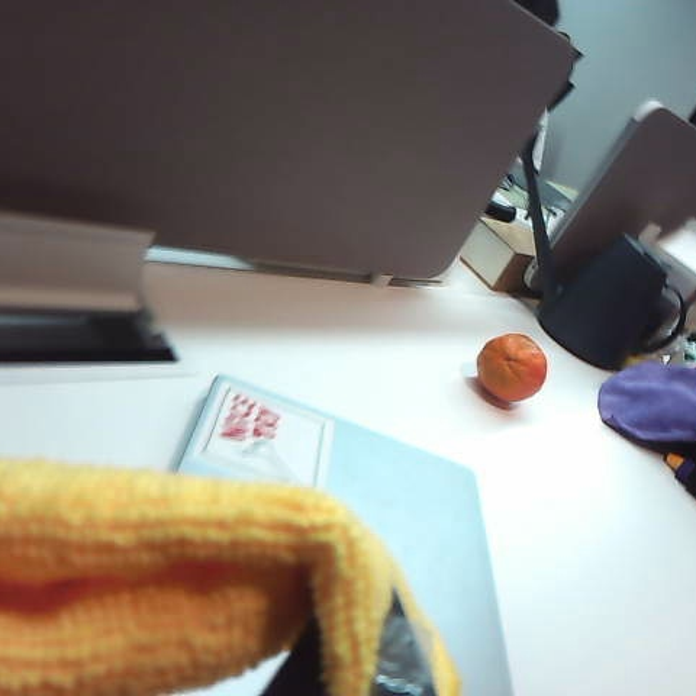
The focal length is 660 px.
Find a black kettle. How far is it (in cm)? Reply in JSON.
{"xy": [612, 305], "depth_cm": 97.8}
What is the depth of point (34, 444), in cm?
39.9
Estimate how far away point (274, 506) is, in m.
0.097
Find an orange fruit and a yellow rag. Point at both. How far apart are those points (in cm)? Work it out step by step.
Orange fruit: at (514, 367), depth ≈ 71.4 cm
Yellow rag: at (142, 582), depth ≈ 8.9 cm
Offset across the image ≈ 13.2 cm
Depth offset = 71.4 - 8.9 = 62.5 cm
Straight-line distance = sqrt(offset across the image^2 + depth offset^2) = sqrt(13.2^2 + 62.5^2) = 63.9 cm
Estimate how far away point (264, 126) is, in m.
0.571
